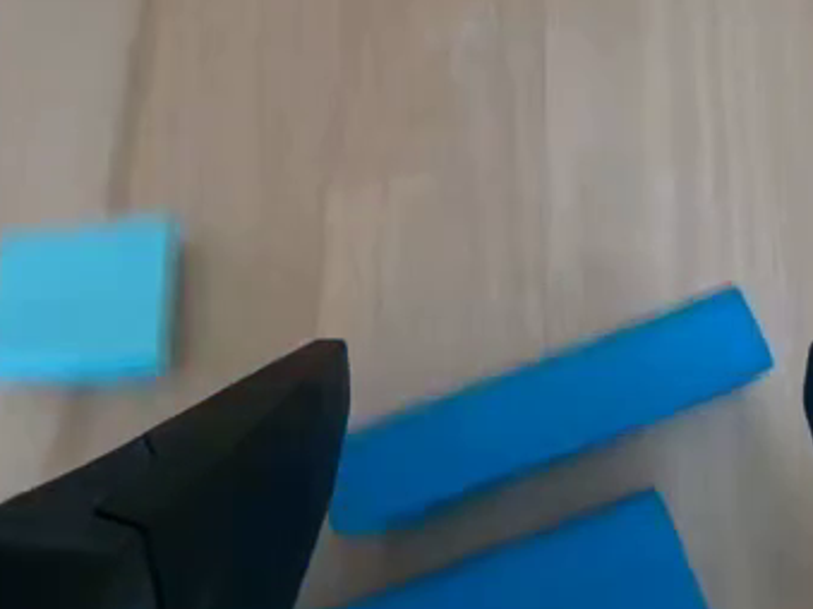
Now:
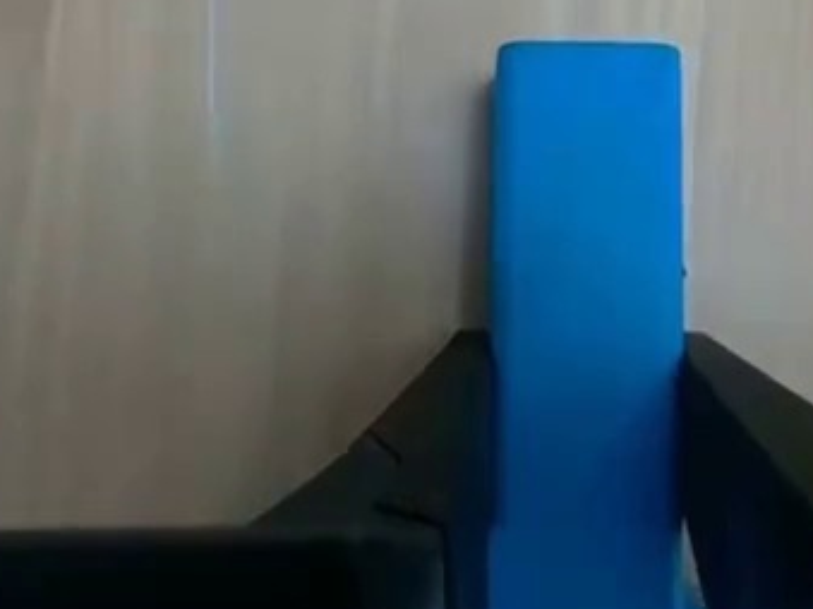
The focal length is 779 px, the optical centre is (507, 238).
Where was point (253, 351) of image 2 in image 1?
out of view
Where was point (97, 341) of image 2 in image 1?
out of view
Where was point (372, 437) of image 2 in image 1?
on the gripper
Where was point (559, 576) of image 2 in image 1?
out of view
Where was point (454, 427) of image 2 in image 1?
on the gripper
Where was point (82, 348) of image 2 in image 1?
out of view
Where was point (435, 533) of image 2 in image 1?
on the gripper
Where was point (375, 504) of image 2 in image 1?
on the gripper
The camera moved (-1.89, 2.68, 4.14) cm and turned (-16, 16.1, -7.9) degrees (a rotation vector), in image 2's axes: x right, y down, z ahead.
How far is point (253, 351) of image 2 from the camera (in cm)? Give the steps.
Same point in image 1: out of view, so can't triangulate
Depth by eye: about 10.0 cm
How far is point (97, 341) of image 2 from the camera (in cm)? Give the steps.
Same point in image 1: out of view, so can't triangulate
Depth by eye: about 9.7 cm
